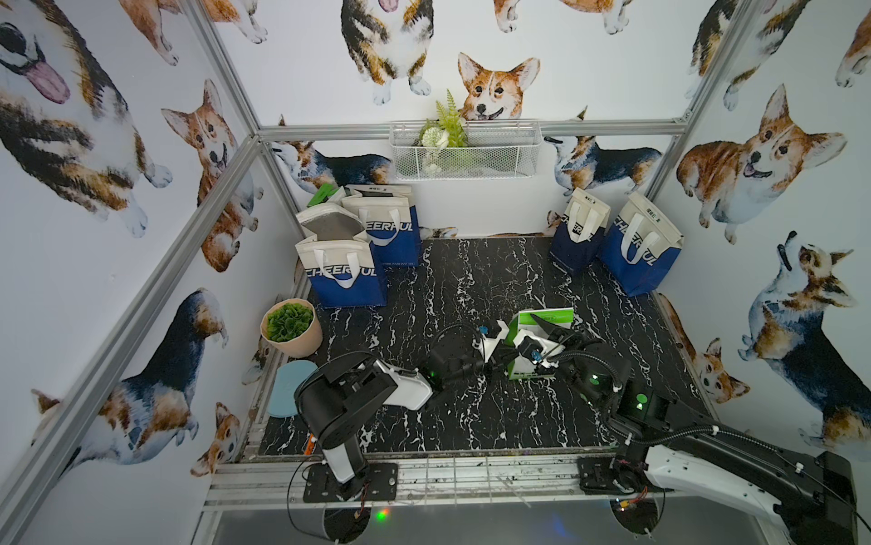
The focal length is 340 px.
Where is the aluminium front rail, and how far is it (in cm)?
(536, 474), 76.8 cm
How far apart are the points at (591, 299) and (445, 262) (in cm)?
49.1
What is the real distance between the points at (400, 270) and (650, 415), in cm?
82.0
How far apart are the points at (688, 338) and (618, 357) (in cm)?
63.8
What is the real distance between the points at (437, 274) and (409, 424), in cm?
47.7
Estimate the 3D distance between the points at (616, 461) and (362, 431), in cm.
56.8
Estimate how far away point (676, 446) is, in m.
0.52
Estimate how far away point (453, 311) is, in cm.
104.5
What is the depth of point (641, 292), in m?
1.08
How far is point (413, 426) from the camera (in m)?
0.83
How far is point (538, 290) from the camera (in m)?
1.10
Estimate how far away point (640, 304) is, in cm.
105.5
